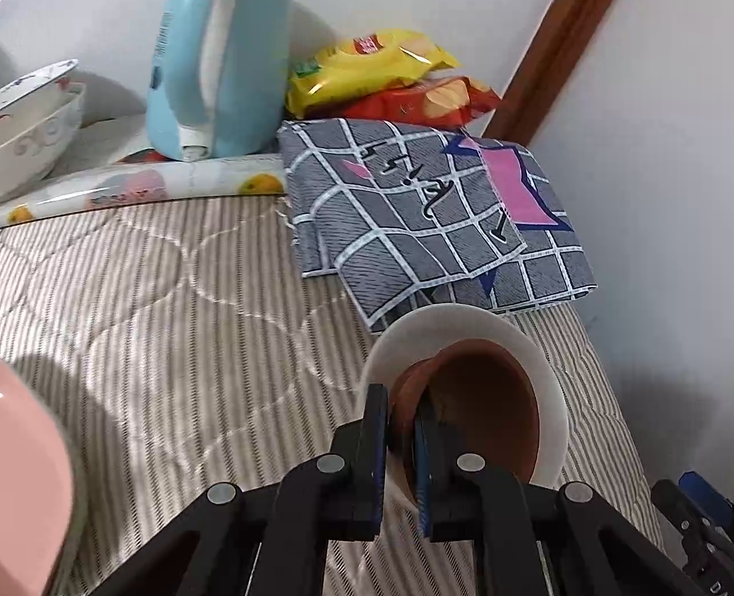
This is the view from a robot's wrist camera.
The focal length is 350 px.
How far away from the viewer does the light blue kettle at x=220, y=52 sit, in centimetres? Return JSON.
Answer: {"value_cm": 20.9}
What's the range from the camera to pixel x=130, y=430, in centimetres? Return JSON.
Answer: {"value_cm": 16.1}
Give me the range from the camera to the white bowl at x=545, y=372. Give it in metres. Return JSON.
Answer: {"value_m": 0.187}
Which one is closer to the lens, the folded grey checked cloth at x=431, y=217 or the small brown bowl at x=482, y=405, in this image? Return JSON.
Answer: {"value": "small brown bowl"}
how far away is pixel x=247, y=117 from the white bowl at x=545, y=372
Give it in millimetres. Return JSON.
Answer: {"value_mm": 309}
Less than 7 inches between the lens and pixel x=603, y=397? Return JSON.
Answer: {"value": false}
